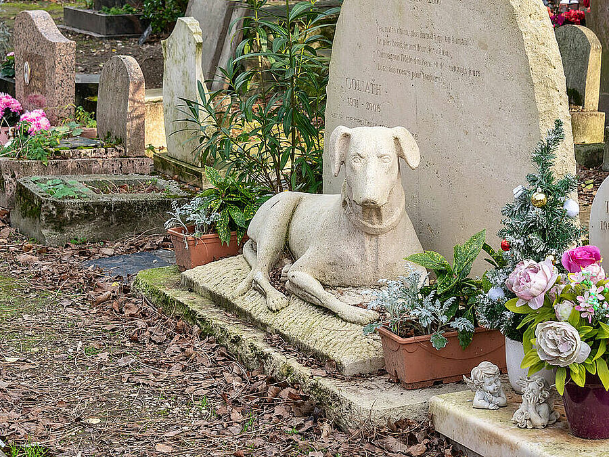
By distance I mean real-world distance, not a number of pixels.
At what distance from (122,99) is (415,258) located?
5996mm

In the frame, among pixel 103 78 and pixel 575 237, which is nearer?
pixel 575 237

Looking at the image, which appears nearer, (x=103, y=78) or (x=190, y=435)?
(x=190, y=435)

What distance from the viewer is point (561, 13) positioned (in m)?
13.6

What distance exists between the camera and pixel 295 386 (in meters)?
4.46

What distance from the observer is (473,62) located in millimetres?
4606

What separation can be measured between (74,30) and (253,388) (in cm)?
1737

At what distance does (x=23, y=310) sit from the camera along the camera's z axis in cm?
599

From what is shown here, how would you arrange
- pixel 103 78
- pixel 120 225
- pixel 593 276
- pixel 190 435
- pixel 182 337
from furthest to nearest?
pixel 103 78, pixel 120 225, pixel 182 337, pixel 190 435, pixel 593 276

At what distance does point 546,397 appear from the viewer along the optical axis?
358cm

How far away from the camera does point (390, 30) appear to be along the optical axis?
5.31m

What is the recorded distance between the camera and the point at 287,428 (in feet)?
13.9

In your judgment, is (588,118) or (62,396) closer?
(62,396)

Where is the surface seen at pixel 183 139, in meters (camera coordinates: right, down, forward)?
(-1.20, -0.88, 9.31)

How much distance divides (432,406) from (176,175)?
19.4 ft

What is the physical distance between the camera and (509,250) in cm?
387

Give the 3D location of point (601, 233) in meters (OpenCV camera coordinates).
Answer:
(1.27, 0.02, 3.99)

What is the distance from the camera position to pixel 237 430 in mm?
4249

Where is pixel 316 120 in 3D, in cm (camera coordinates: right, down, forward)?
(9, -80, 693)

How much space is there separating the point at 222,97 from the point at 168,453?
6.60 meters

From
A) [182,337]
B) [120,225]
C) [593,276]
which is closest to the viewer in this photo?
[593,276]

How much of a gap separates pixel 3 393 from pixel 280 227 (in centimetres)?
176

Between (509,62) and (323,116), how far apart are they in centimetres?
242
